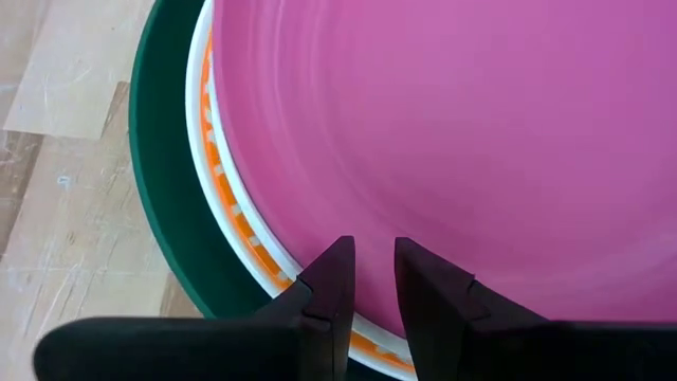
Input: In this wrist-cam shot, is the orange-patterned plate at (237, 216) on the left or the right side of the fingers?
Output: It's left for the orange-patterned plate at (237, 216).
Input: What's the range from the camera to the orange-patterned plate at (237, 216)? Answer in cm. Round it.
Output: It's about 11 centimeters away.
